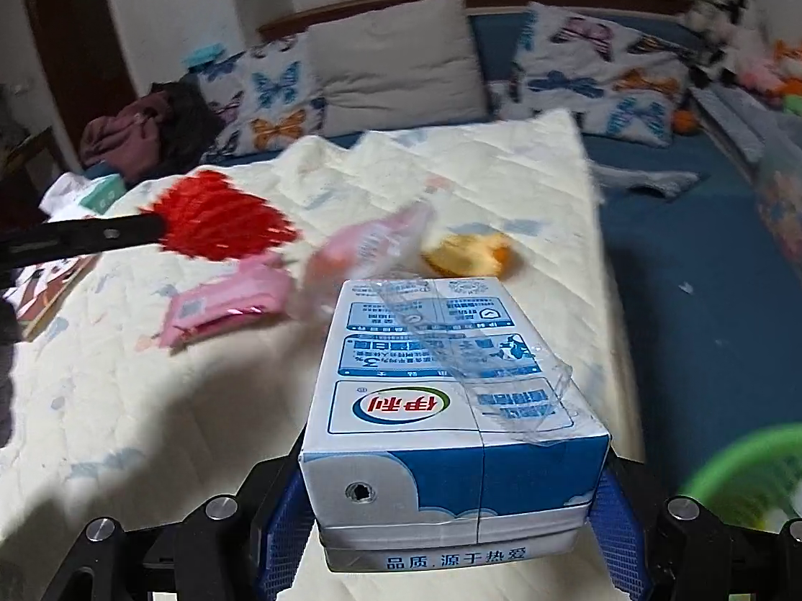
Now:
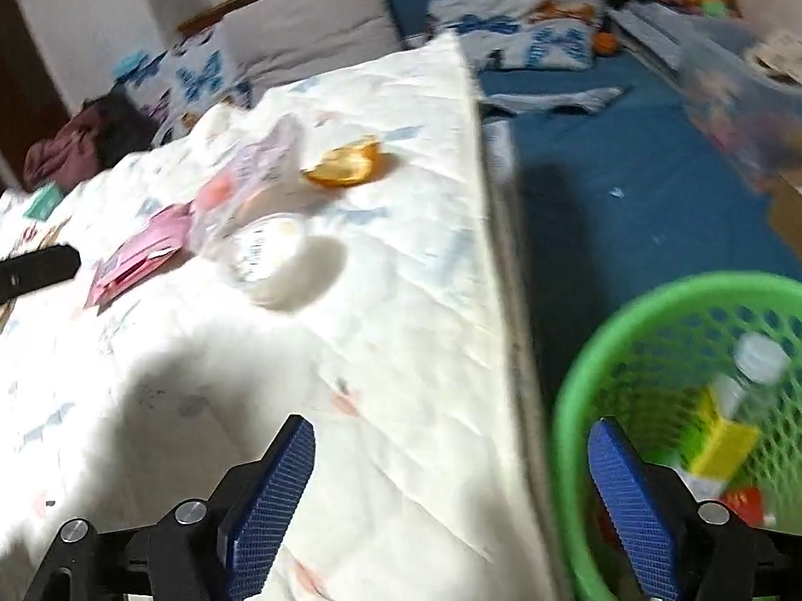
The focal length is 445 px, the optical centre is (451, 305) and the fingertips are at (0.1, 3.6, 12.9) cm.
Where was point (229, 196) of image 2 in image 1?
[346, 272]
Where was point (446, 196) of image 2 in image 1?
[574, 318]
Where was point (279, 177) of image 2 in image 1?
[402, 261]
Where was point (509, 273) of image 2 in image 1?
[630, 415]
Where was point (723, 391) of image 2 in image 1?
[775, 519]
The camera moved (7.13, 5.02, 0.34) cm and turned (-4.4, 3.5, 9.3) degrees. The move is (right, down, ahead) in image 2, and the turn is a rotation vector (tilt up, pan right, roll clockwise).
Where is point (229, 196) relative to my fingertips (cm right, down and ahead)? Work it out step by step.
Match in image 1: (346, 272)
Lens distortion: too large to triangulate
Estimated depth ≈ 30.1 cm
Right of the camera ≈ -16.9 cm
Down from the camera ≈ -8.4 cm
From the fingertips = (right, down, depth) − fingertips = (-16.9, -8.4, 30.1) − (0.1, 3.6, 12.9) = (-17.0, -12.0, 17.2) cm
Between the fingers? no
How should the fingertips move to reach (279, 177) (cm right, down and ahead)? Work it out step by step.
Match in image 1: (402, 261)
Lens distortion: too large to triangulate
Estimated depth ≈ 31.8 cm
Right of the camera ≈ -13.4 cm
Down from the camera ≈ -10.0 cm
From the fingertips = (right, down, depth) − fingertips = (-13.4, -10.0, 31.8) − (0.1, 3.6, 12.9) = (-13.5, -13.6, 18.9) cm
Between the fingers? no
